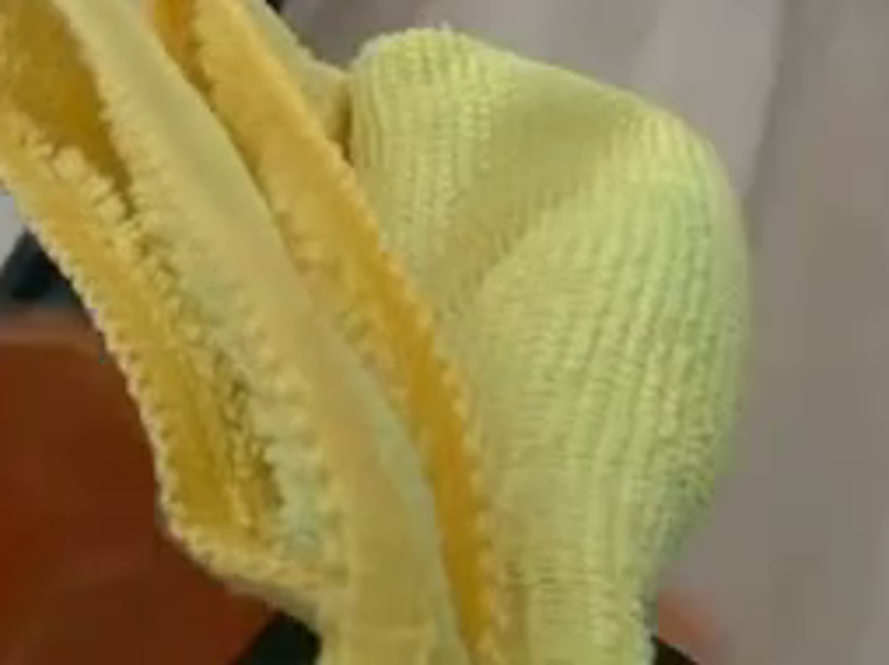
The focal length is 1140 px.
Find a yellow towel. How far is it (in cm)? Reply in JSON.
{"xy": [404, 260], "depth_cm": 10.0}
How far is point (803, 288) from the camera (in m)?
0.28
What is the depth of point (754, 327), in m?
0.27
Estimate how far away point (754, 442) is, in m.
0.26
